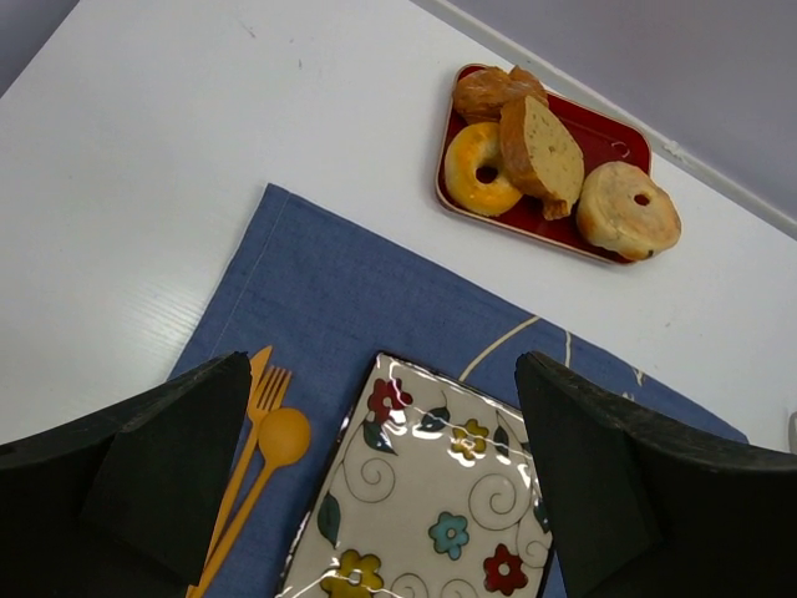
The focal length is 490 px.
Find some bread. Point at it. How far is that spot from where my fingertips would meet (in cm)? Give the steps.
Where the fingertips would meet: pixel (382, 359), depth ≈ 14.9 cm
Bread: pixel (543, 158), depth ≈ 44.8 cm
Ahead = object depth − fingertip depth = 44.8 − 14.9 = 29.9 cm
Right of the fingertips ≈ 13.6 cm
Down from the fingertips ≈ -15.2 cm
Straight-line distance = √(ahead² + right² + down²) = √(29.9² + 13.6² + (-15.2)²) = 36.2 cm
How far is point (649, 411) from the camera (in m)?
0.095
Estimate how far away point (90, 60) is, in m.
0.405
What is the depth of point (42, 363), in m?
0.351
